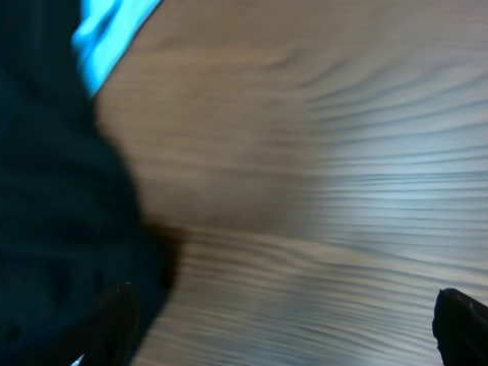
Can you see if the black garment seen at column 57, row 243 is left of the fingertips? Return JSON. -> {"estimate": true}
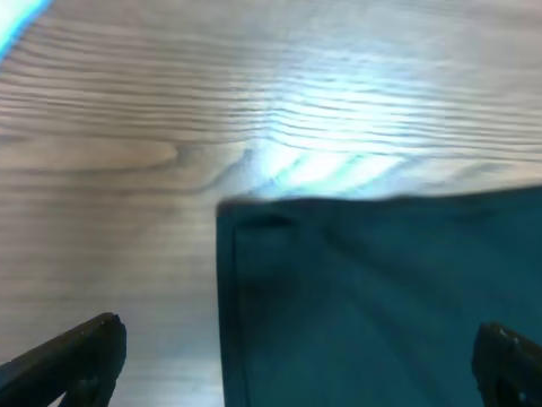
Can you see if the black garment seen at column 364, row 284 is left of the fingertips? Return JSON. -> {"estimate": false}
